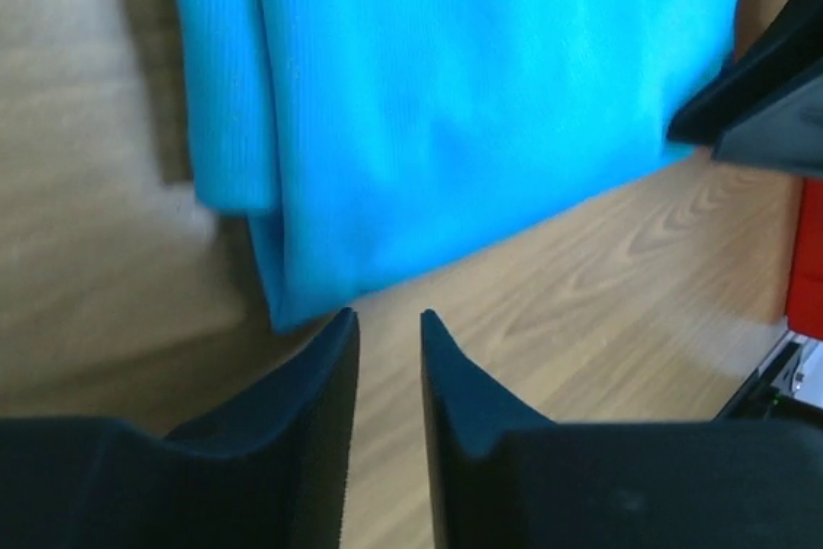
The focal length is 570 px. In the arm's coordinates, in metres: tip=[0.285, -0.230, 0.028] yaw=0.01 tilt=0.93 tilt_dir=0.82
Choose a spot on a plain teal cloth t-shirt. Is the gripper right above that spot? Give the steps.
Plain teal cloth t-shirt: pixel (424, 72)
Going straight down, the gripper lands at: (348, 306)
Error right in the picture: about 0.017 m
Error up in the picture: about 0.063 m
Picture right, in the arm's axes = (cos(yaw), sin(yaw)) = (cos(0.01), sin(0.01)) = (1.000, 0.010)
Picture up, in the arm's axes = (-sin(yaw), cos(yaw)) = (-0.010, 1.000)
Move = error right * picture right + error up * picture up = 0.017 * (1.000, 0.010) + 0.063 * (-0.010, 1.000) = (0.016, 0.063) m
Target = tip + move = (0.285, -0.230) + (0.016, 0.063) = (0.301, -0.167) m
Distance to move = sqrt(0.016^2 + 0.063^2) = 0.065 m
Lined up (within 0.02 m)? 0.065 >= 0.02, so no
